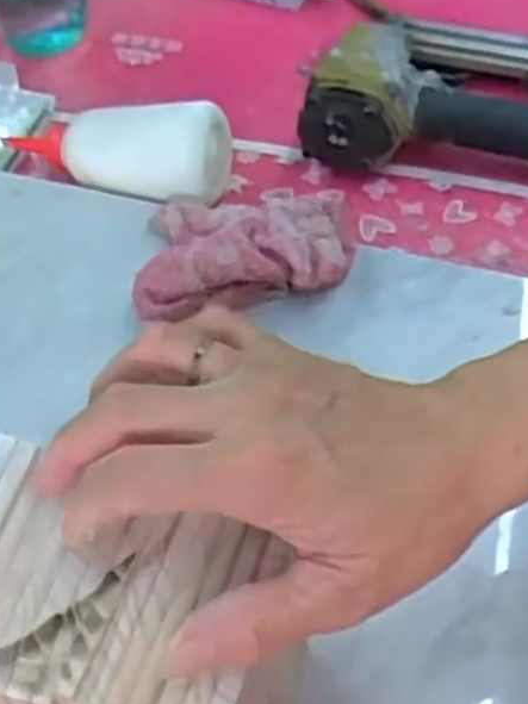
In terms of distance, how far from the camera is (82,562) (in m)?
0.323

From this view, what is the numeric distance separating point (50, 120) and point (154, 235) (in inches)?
6.53

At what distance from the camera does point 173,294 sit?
0.510m

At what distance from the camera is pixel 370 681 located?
407 millimetres

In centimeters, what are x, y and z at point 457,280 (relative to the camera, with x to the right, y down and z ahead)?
(11.0, -4.1, 54.8)

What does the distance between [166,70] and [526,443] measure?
1.650 feet

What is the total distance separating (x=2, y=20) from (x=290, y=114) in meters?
0.251

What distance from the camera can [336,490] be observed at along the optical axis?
0.295 metres

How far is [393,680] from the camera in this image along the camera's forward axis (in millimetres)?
408

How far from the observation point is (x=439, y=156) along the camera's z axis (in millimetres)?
614

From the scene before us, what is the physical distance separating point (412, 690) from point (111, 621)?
159 millimetres

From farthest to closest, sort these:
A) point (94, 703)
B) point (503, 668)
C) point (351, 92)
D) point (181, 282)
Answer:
point (351, 92) > point (181, 282) > point (503, 668) > point (94, 703)

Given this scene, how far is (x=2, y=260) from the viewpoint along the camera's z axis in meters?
0.565

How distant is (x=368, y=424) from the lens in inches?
12.24

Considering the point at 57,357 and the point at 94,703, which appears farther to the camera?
the point at 57,357

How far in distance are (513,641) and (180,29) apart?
53.4 centimetres

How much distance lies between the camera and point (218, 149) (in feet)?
1.918

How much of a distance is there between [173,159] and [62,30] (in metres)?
0.235

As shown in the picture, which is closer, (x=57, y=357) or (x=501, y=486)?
(x=501, y=486)

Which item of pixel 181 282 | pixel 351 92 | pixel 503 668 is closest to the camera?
pixel 503 668

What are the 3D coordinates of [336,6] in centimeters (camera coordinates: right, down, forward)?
(5.6, -26.9, 73.8)

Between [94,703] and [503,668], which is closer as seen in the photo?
[94,703]

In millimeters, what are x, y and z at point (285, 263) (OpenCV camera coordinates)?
(11, -48, 513)
